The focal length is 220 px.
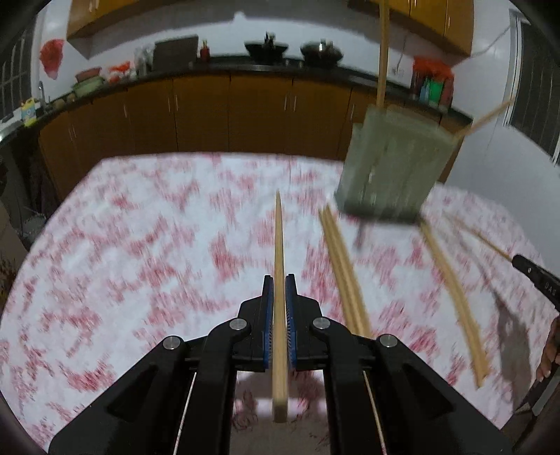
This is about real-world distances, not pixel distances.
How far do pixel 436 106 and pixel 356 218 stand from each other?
208.2 centimetres

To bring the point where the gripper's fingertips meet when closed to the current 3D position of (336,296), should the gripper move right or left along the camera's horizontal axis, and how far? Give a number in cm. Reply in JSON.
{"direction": "right", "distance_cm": 5.4}

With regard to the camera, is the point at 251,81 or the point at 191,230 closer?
the point at 191,230

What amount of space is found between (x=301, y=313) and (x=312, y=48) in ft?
5.35

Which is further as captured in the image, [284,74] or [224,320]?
[284,74]

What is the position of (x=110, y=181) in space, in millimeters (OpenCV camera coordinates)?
(-298, -81, 288)

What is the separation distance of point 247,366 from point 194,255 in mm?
165

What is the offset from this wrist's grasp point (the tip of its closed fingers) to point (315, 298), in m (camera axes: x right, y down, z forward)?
(0.033, 0.031, 0.058)

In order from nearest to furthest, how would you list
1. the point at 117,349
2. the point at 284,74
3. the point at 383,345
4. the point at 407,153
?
the point at 383,345 → the point at 117,349 → the point at 407,153 → the point at 284,74

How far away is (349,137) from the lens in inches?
53.42

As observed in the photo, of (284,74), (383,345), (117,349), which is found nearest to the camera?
(383,345)

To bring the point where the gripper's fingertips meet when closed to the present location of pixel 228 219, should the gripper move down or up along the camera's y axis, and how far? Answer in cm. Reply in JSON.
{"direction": "up", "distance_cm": 4.4}

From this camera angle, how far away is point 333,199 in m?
0.31

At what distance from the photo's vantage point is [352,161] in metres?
0.25

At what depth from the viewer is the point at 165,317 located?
0.15 metres

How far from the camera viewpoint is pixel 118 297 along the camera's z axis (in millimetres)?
157

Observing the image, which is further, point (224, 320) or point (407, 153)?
point (407, 153)

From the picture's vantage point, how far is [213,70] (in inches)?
39.80

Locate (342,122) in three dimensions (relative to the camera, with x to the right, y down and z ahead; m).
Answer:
(0.420, -0.701, 1.287)

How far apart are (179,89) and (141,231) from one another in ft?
4.29

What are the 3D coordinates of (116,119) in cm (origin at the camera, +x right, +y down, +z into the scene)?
(-120.9, -79.9, 110.8)

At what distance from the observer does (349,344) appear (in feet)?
0.21

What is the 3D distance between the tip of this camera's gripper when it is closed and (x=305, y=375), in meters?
0.08

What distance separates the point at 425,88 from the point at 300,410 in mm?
2194

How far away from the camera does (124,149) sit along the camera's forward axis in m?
1.29

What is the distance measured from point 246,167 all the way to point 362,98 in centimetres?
125.2

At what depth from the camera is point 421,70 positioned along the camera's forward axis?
4.051 feet
